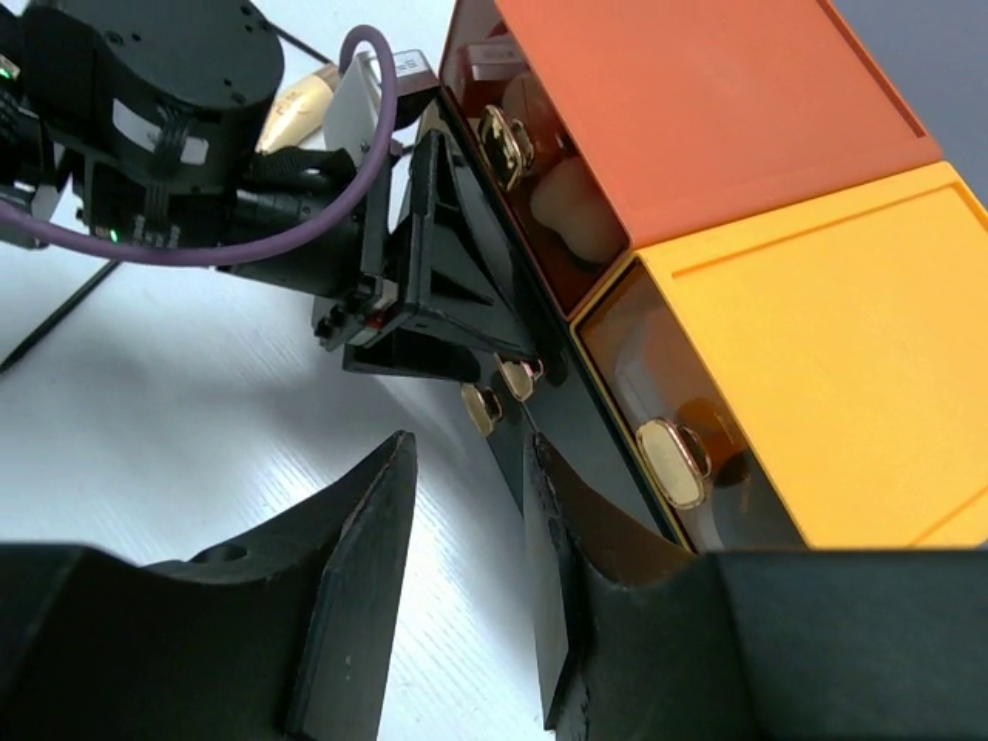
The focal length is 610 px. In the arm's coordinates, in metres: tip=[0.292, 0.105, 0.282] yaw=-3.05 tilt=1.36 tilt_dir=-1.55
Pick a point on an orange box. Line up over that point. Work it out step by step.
Orange box: at (707, 115)
Going straight down, the gripper lands at: (431, 490)
Error right in the image ≈ 0.123 m
Error up in the image ≈ 0.194 m
Image right, in the arm's axes = (cos(yaw), sin(yaw)) = (cos(-3.05), sin(-3.05)) = (-0.996, -0.091)
Image up, in the arm's axes = (-sin(yaw), cos(yaw)) = (0.091, -0.996)
Move = error right × image right + error up × image up = 0.123 × (-0.996, -0.091) + 0.194 × (0.091, -0.996) = (-0.105, -0.204) m
New position = tip + move = (0.292, 0.105) + (-0.105, -0.204) = (0.187, -0.099) m
Length of the move = √((-0.105)² + (-0.204)²) = 0.229 m
Lined up already (within 0.02 m)? 0.229 ≥ 0.02, so no
